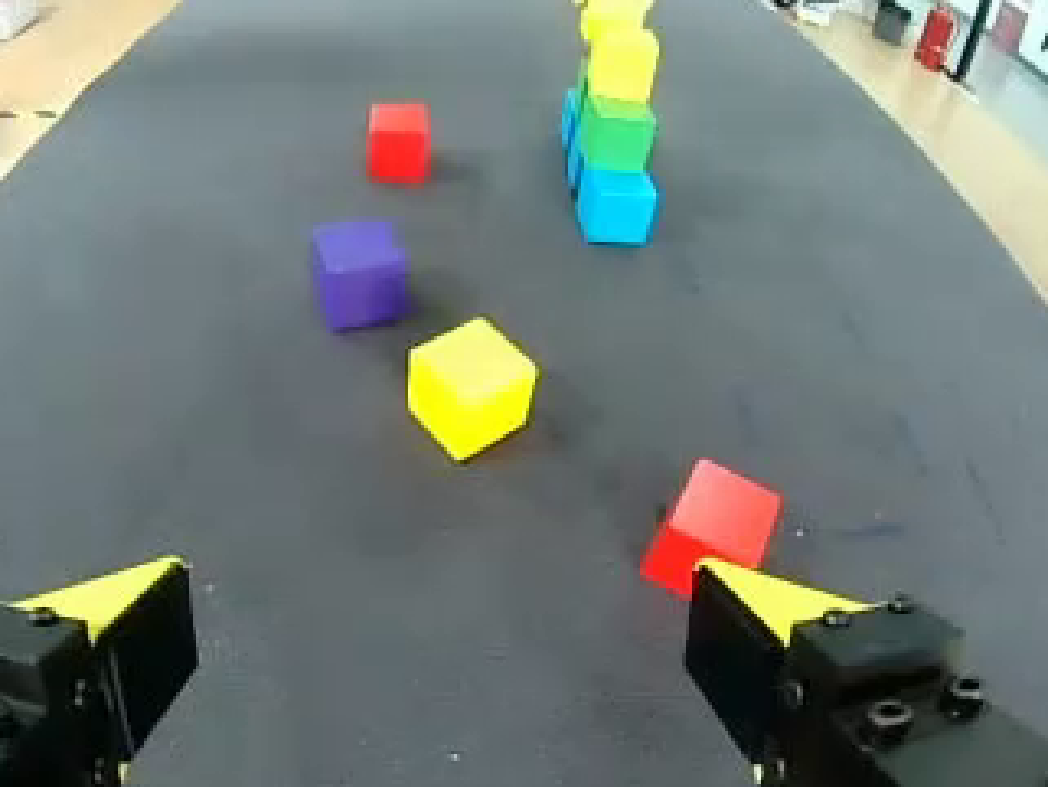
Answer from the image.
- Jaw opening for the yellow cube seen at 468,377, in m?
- My estimate is 0.040 metres.
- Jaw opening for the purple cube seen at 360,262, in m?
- My estimate is 0.034 metres.
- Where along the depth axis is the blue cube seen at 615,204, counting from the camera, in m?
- It's about 0.317 metres away.
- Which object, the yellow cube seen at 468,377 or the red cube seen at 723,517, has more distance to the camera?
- The yellow cube lies farther out.
